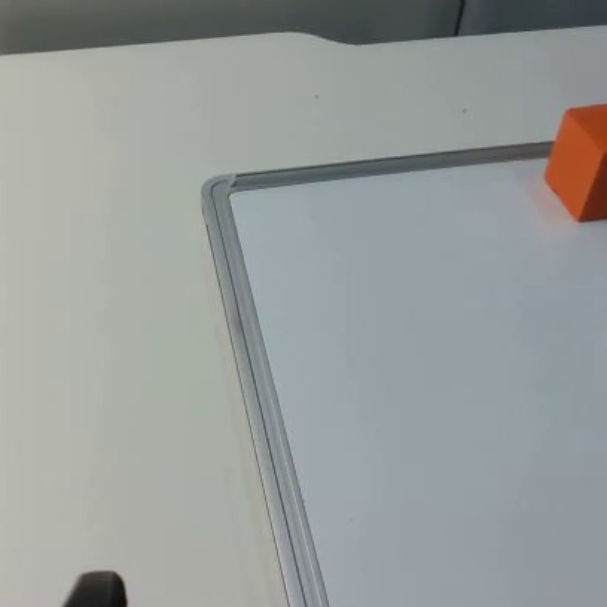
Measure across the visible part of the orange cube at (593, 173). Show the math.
Actual size ~ 6.9 cm
Edge pixels: (593, 104), (593, 219)
Size in pixels = 219 - 104 = 115 px
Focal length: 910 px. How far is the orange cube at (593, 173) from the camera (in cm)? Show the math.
Depth = focal length * actual size / size in pixels = 910 * 6.9 / 115 = 54.6 cm
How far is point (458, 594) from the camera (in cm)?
41.0
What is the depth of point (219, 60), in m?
0.73
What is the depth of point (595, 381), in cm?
48.5
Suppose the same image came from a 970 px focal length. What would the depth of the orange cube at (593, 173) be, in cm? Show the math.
Depth = focal length * actual size / size in pixels = 970 * 6.9 / 115 = 58.2 cm
